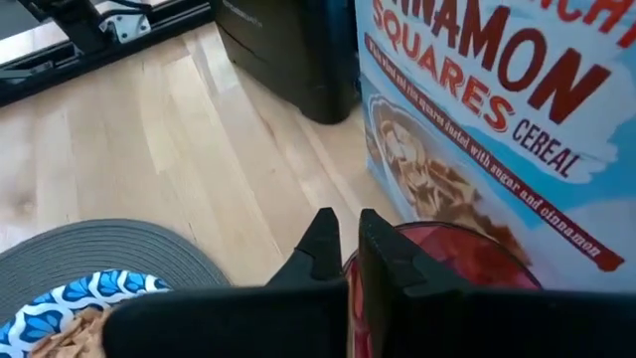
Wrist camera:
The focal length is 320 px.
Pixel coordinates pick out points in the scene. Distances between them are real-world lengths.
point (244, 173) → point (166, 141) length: 0.121 meters
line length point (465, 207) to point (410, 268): 0.132 meters
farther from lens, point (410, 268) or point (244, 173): point (244, 173)
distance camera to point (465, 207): 0.181 meters
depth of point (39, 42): 0.541 meters
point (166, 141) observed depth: 0.404 meters
